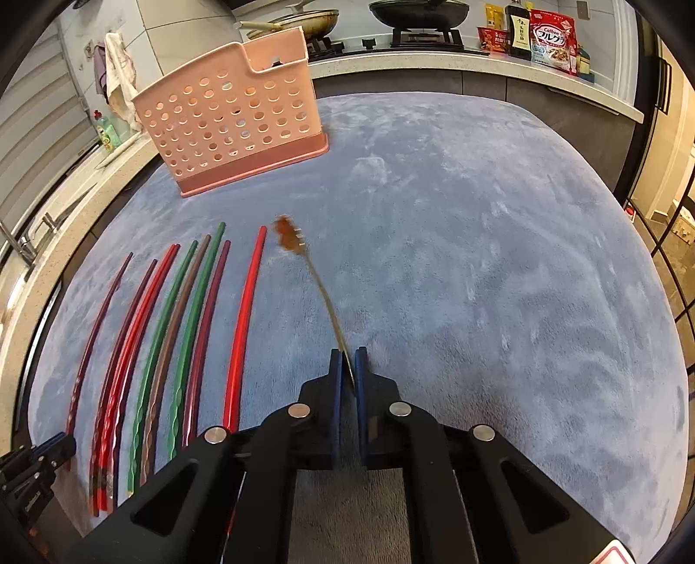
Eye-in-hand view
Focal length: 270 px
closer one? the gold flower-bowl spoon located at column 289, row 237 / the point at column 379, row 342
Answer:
Should be the point at column 379, row 342.
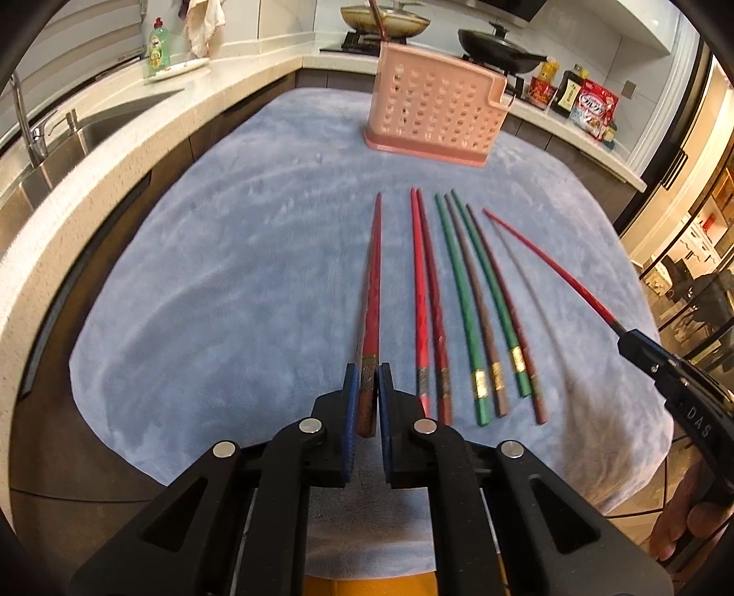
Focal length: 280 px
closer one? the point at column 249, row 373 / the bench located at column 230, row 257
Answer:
Should be the point at column 249, row 373.
